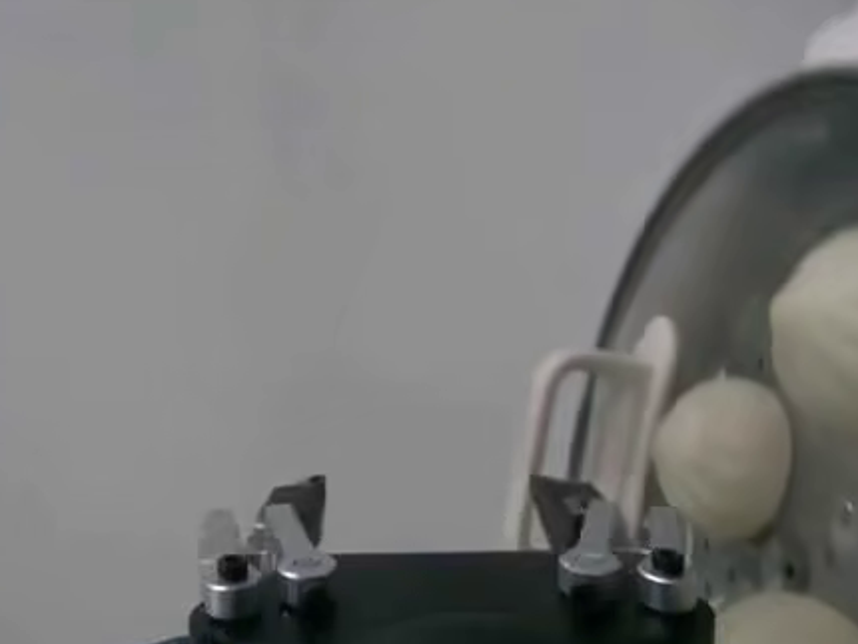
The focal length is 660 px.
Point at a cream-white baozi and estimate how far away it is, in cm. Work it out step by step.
Pixel: (723, 439)
Edges: (722, 379), (722, 537)
Size in the image = 537 − 379 = 158 px
Real size ≈ 7.4 cm
Depth = focal length × real size ÷ size in the image = 660 × 7.4 ÷ 158 = 30.9 cm
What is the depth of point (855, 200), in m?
0.259
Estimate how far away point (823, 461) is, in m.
0.276
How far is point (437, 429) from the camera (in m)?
0.583
